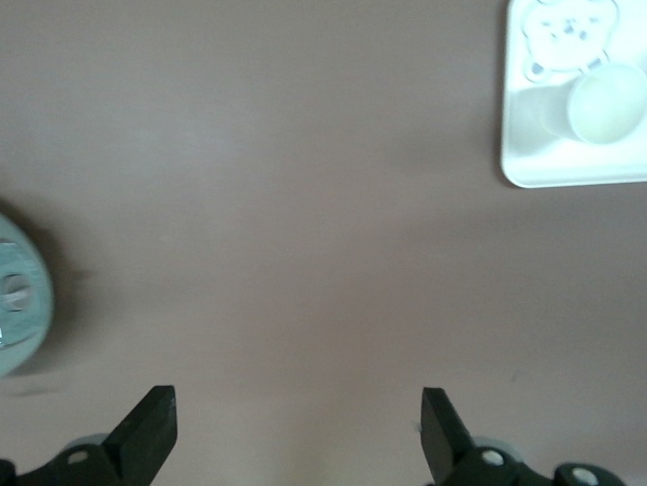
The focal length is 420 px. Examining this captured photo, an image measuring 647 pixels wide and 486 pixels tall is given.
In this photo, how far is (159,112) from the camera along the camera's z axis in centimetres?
48.8

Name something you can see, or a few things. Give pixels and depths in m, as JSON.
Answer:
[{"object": "tray", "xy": [531, 161], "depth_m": 0.489}]

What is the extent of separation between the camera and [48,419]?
1.951 feet

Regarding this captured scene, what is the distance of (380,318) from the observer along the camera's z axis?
544mm

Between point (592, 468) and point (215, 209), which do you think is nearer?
point (592, 468)

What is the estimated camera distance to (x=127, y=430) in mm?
117

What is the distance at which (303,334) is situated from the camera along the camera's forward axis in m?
0.552

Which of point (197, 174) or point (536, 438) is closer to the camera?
point (197, 174)

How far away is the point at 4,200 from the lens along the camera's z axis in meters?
0.518

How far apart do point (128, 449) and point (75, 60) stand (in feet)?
1.648

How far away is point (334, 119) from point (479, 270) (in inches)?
10.20

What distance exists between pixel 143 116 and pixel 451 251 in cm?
40.5

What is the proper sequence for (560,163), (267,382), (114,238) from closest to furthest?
(560,163) → (114,238) → (267,382)

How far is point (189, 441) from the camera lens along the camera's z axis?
0.598m

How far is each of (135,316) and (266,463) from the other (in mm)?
286

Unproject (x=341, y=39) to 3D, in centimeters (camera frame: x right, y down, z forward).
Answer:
(2.0, -22.6, 46.5)

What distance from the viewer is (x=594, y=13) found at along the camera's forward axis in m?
0.451

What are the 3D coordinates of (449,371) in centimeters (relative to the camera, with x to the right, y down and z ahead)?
(17.1, 17.4, 56.0)
